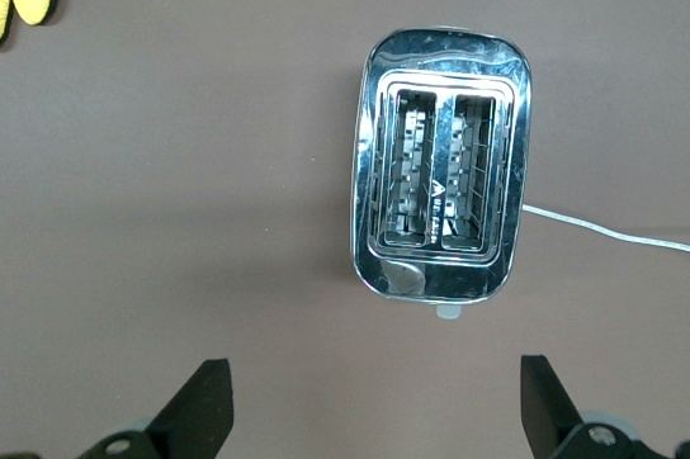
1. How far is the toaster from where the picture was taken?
About 17.6 inches
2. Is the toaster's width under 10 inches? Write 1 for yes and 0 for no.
1
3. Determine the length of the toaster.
About 9.7 inches
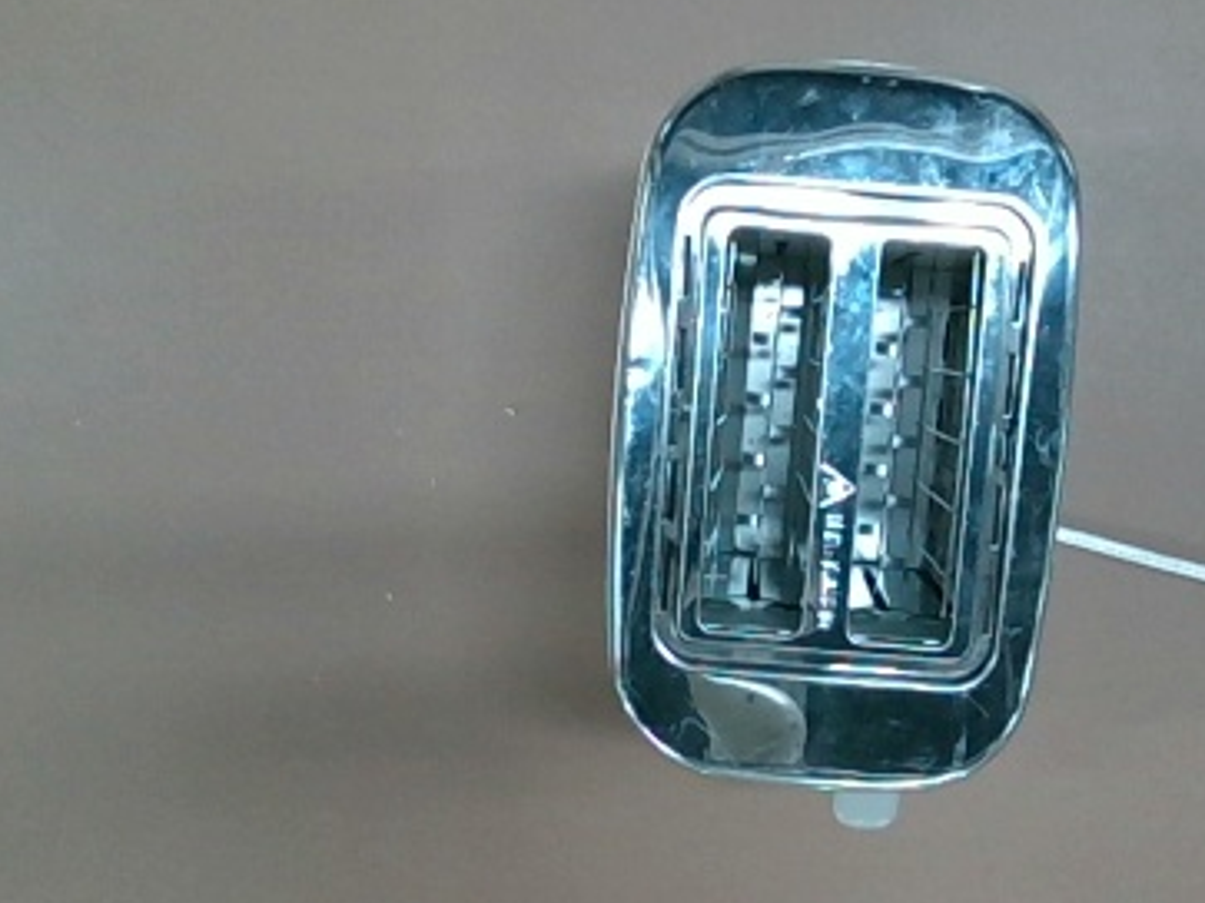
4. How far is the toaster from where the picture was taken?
About 17.8 inches
